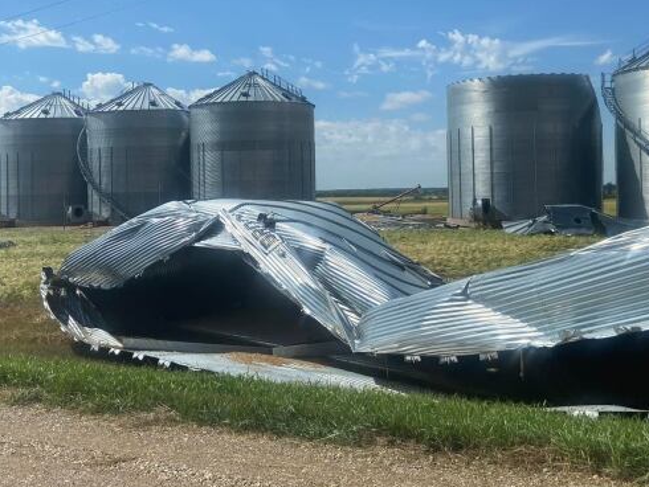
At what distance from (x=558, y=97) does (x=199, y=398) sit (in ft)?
132

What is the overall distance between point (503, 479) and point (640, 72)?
39.2 m

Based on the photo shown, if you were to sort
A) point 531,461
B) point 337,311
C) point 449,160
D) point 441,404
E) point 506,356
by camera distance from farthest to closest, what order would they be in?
point 449,160 > point 337,311 > point 506,356 > point 441,404 > point 531,461

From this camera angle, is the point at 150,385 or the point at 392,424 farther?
the point at 150,385

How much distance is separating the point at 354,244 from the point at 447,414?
8.40 m

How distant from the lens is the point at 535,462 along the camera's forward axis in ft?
20.6

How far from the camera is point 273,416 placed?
24.4ft

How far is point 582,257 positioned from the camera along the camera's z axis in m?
10.4

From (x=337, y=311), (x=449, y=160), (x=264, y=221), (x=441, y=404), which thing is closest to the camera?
(x=441, y=404)

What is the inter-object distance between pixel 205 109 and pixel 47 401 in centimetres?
4328

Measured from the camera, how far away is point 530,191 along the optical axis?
44761 mm

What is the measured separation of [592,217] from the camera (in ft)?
128

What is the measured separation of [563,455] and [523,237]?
29753mm

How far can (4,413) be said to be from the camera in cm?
821

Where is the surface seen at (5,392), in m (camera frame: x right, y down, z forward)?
(-2.99, 1.40, 8.98)

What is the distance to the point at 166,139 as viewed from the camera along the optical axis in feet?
177

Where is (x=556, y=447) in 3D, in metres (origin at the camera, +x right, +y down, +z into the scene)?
(1.57, 1.38, 6.39)

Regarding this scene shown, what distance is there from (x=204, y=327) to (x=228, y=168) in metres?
34.5

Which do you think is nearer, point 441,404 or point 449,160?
point 441,404

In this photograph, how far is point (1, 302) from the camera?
18.1 meters

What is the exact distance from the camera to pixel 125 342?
12.9 m

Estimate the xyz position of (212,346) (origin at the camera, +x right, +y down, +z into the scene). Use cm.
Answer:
(-154, 141, 1308)

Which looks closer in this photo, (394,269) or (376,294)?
(376,294)
